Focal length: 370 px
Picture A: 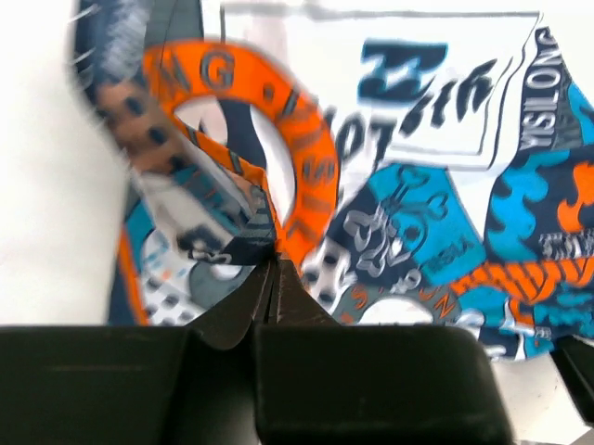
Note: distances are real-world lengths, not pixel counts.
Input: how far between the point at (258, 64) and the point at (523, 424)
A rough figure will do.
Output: That's roughly 26 inches.
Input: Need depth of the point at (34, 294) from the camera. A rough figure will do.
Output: About 10 inches from the camera.
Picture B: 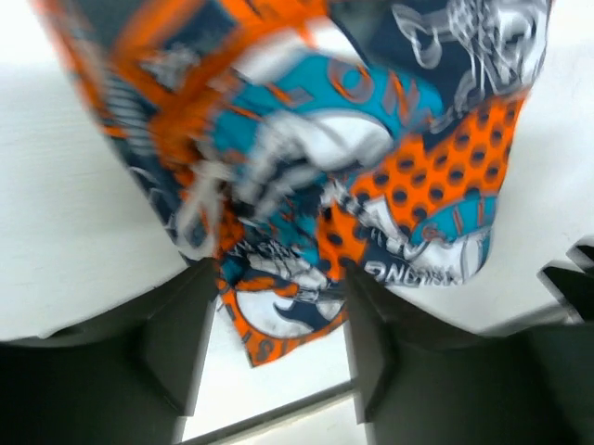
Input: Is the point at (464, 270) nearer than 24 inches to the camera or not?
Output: yes
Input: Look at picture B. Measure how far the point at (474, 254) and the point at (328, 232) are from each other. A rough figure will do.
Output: That's roughly 5 inches.
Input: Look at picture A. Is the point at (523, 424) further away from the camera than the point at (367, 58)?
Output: yes
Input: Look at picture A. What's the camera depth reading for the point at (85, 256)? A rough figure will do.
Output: I'd say 10 inches.
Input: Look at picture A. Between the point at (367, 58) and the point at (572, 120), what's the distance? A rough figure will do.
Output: roughly 6 inches
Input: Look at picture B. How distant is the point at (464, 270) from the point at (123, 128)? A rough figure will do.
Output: 10 inches
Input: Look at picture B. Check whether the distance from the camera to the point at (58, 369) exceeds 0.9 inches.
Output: yes
